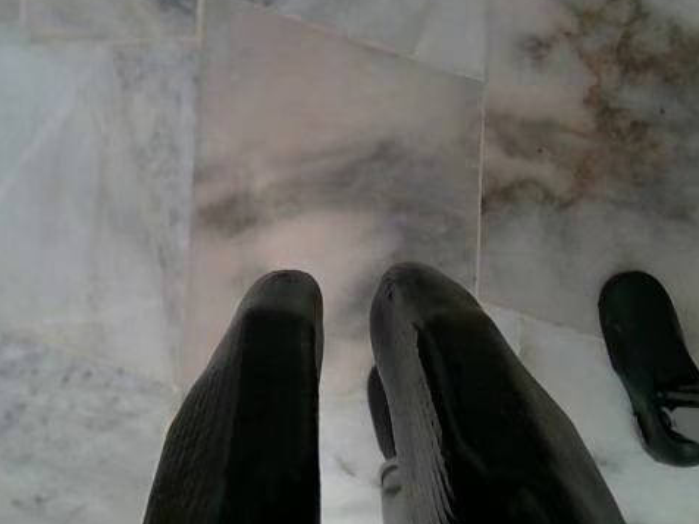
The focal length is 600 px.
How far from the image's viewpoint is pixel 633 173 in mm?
659

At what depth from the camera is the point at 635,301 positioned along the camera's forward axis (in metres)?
0.63

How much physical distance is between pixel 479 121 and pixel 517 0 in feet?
0.46

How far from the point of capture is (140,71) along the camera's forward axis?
0.69 meters

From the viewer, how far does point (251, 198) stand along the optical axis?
2.218 ft

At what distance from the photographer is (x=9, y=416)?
698 millimetres

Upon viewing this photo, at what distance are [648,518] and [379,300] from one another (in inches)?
26.64

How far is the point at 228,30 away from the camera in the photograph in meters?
0.68

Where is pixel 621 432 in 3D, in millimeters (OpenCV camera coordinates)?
(289, 181, 659)

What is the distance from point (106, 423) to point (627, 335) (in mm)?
584

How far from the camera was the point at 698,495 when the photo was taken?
65.6 cm

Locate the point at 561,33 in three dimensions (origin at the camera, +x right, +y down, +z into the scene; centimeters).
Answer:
(23.1, -25.1, 66.3)

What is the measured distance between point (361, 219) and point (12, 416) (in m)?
0.48

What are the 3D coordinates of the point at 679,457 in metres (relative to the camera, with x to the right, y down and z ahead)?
(0.326, 0.194, 0.617)

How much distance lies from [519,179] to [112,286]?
0.48 m

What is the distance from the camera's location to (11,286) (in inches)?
27.60

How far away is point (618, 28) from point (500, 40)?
12.7 centimetres

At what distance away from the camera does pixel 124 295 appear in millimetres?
688
